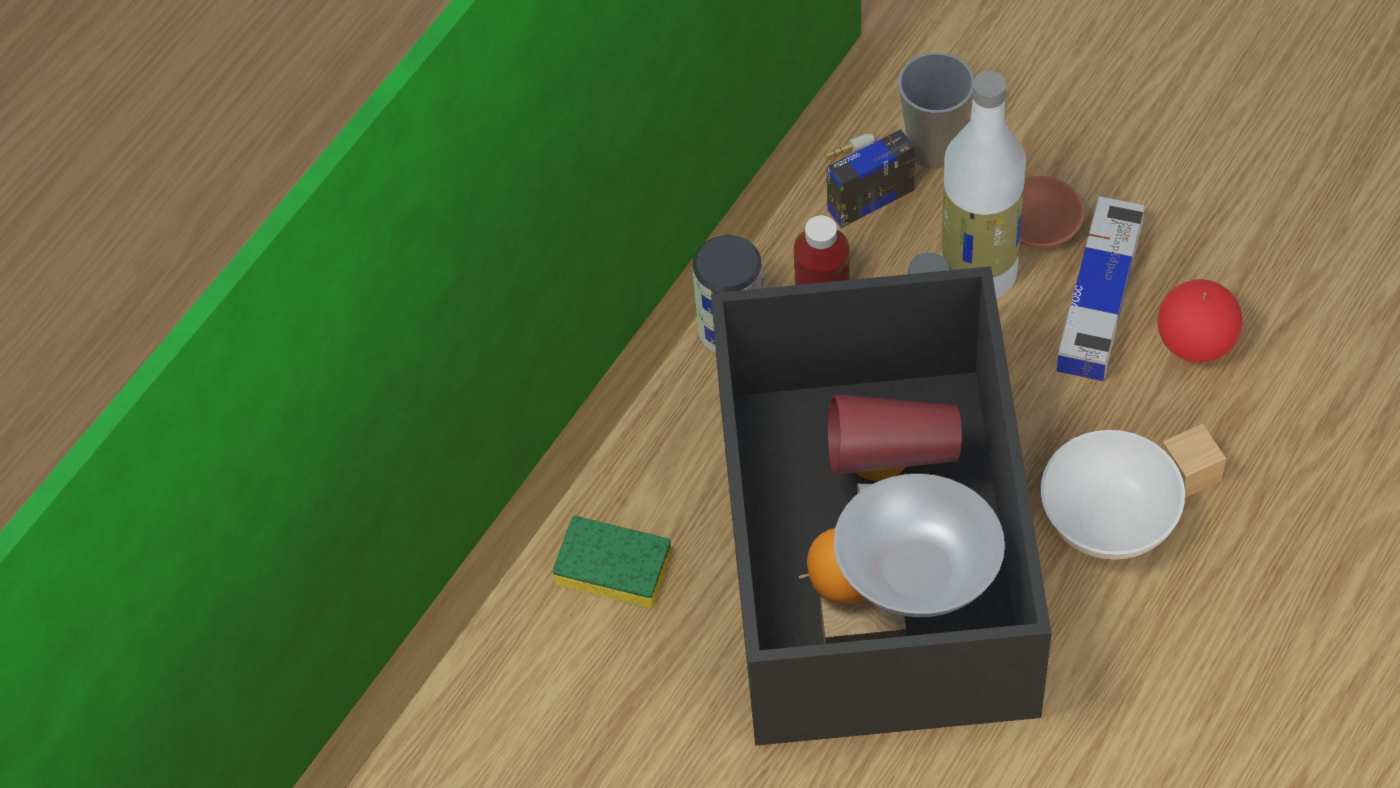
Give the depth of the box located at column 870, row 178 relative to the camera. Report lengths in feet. 9.3 feet
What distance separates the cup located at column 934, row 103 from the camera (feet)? 9.5 feet
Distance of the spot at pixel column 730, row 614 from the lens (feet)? 8.7 feet
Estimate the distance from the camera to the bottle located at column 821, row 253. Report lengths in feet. 9.0 feet
